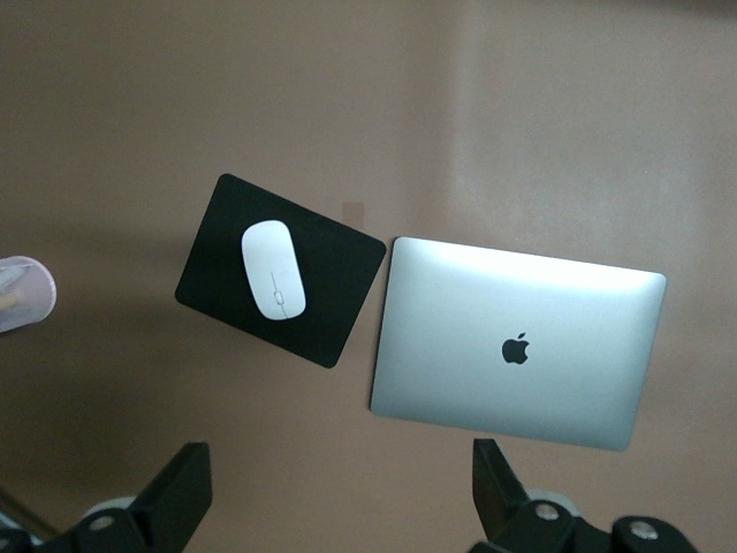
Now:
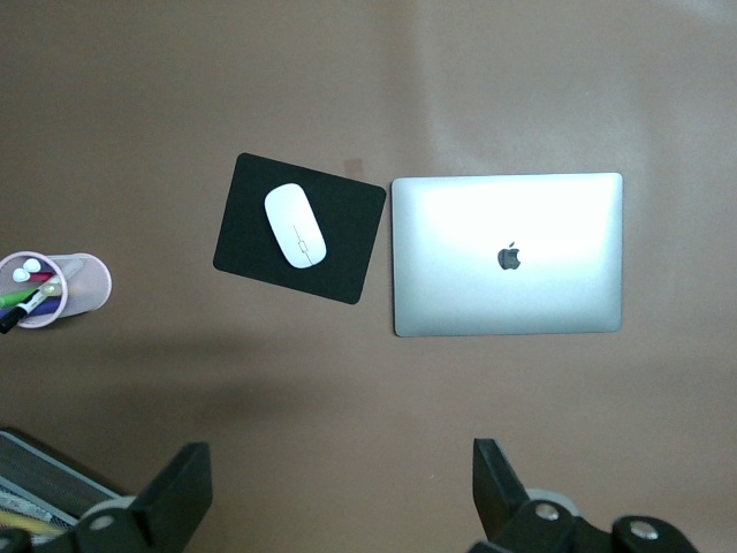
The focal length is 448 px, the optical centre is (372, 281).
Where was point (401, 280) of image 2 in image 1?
[386, 353]
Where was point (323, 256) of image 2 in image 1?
[300, 310]
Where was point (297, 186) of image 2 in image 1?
[283, 224]
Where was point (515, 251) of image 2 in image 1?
[523, 344]
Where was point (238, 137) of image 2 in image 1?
[225, 155]
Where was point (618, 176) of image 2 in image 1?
[662, 278]
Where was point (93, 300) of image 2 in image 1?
[32, 314]
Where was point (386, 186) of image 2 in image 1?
[388, 241]
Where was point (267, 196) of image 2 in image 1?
[247, 231]
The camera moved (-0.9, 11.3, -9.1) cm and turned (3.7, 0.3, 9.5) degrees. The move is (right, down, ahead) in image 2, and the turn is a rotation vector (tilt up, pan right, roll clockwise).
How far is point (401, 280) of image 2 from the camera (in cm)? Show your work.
In image 1: (386, 353)
Lens distortion: small
With the camera's turn undone = (386, 353) rotated by (-3.7, -0.3, -9.5) degrees = (398, 380)
Disparity in y = 380 - 280 = 100 px
Pixels from centre = 380 - 281 = 99 px
Depth = (focal length × move down - pixels from centre × move ahead) / disparity = (448 × 11.3 - 99 × (-9.1)) / 100 = (5062.4 - (-900.9)) / 100 = 5963.3 / 100 = 59.6 cm
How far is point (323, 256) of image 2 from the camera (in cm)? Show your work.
In image 1: (300, 310)
Lens distortion: small
With the camera's turn undone = (300, 310) rotated by (-3.7, -0.3, -9.5) degrees = (305, 351)
Disparity in y = 351 - 256 = 95 px
Pixels from centre = 351 - 281 = 70 px
Depth = (focal length × move down - pixels from centre × move ahead) / disparity = (448 × 11.3 - 70 × (-9.1)) / 95 = (5062.4 - (-637)) / 95 = 5699.4 / 95 = 60.0 cm
